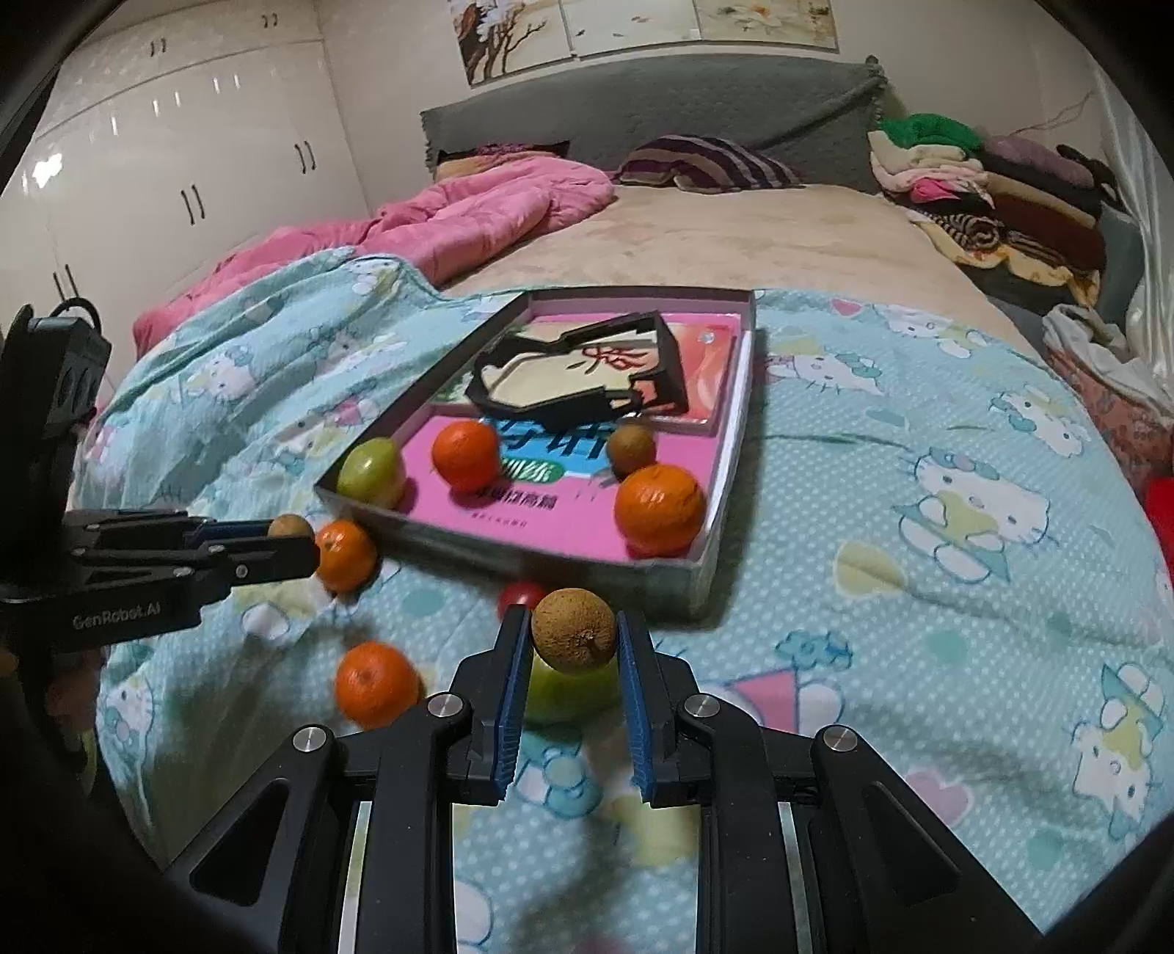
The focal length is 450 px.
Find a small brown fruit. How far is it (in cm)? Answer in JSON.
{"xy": [572, 624], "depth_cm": 11.1}
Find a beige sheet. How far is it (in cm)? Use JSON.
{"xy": [850, 243], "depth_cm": 57.1}
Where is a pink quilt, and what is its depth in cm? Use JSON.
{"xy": [458, 223], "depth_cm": 67.4}
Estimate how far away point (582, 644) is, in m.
0.110
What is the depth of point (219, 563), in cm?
12.6
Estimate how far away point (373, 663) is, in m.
0.164
